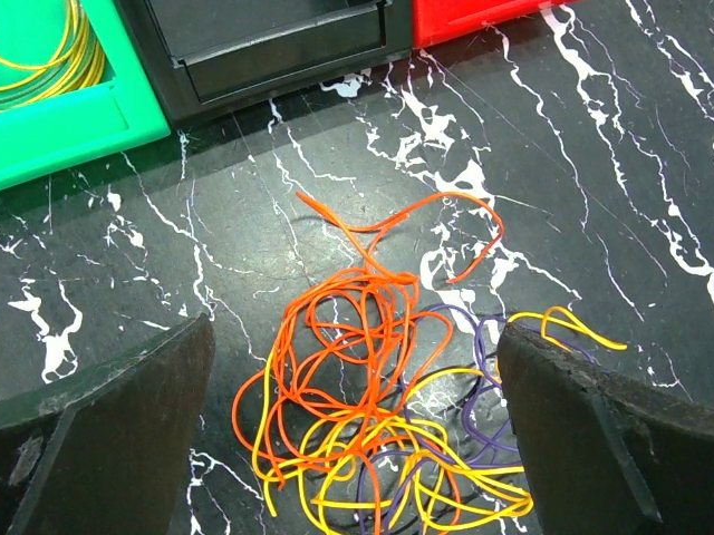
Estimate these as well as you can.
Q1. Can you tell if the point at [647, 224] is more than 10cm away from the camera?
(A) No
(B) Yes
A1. (B)

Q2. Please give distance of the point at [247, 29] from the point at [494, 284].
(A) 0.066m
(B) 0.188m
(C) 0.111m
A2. (B)

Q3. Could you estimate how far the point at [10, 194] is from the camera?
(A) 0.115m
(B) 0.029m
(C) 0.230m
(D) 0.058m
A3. (C)

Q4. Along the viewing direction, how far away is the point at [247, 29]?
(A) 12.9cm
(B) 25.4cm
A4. (B)

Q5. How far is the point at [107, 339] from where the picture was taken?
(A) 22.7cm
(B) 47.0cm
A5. (A)

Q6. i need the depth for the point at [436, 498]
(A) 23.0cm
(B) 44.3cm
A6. (A)

